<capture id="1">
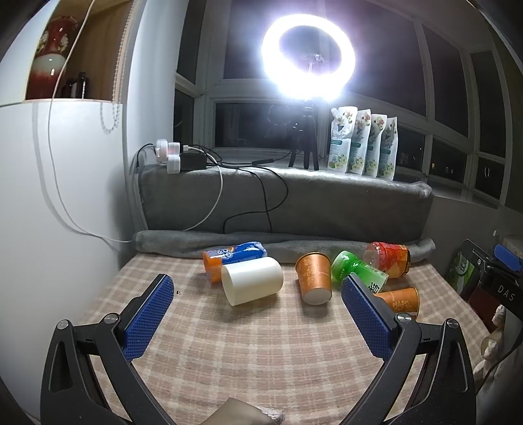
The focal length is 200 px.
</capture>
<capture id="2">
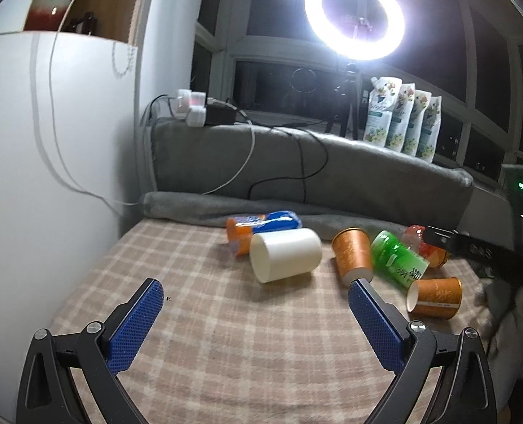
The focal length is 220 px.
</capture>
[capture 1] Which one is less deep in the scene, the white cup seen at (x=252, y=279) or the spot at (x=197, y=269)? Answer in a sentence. The white cup seen at (x=252, y=279) is closer.
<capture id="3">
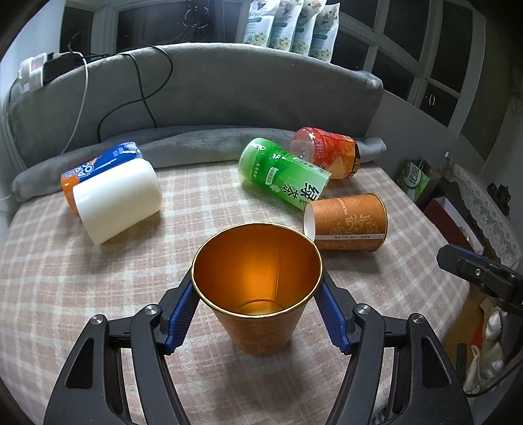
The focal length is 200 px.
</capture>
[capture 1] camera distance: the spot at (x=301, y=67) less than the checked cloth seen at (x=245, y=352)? Nope.
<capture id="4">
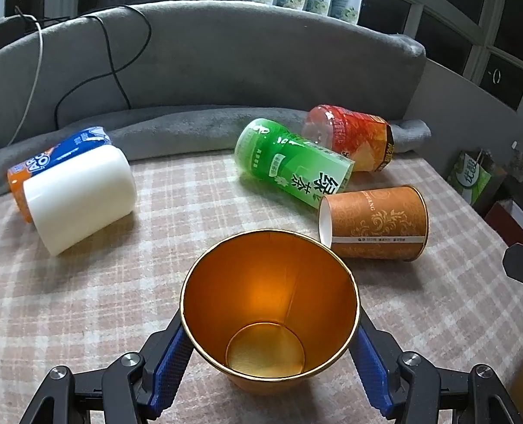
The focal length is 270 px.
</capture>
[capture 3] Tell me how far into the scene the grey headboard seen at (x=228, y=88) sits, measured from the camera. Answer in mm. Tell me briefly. 283 millimetres or so.
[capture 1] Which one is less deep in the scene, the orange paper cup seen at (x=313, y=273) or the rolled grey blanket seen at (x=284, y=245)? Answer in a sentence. It's the orange paper cup.
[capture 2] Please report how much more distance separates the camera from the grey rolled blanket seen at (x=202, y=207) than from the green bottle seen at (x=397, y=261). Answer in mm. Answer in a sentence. That's about 107 millimetres.
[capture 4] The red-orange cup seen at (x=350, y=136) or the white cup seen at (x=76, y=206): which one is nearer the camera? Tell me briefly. Going with the white cup.
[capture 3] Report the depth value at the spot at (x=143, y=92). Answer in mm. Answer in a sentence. It's 235 millimetres away.
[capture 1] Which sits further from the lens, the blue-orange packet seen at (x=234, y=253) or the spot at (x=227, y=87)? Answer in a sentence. I think the spot at (x=227, y=87).
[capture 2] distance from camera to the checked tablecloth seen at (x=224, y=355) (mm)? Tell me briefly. Roughly 210 millimetres.
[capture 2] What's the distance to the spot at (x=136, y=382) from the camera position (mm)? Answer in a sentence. The depth is 152 millimetres.
